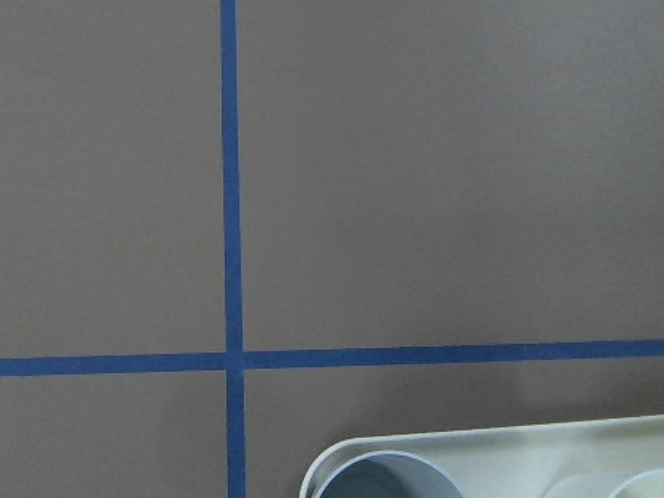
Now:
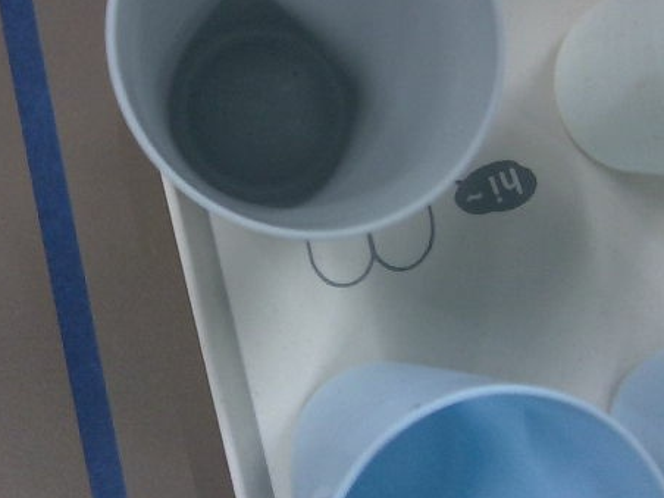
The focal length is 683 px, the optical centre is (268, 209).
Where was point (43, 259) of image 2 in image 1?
out of view
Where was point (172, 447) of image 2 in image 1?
out of view
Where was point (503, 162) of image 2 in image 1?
out of view
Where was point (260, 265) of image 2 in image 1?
out of view
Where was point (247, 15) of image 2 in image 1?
[361, 464]
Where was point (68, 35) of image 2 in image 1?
[260, 452]
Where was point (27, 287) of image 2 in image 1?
out of view
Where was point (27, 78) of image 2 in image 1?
[235, 474]
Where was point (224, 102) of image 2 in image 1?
out of view
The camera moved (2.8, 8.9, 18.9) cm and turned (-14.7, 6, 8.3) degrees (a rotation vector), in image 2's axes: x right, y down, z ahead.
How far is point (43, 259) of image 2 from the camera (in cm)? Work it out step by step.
Same point in image 1: out of view, so can't triangulate
Depth ≈ 20.3 cm
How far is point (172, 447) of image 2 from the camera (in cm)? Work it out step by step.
Same point in image 1: out of view, so can't triangulate
Depth ≈ 20.5 cm
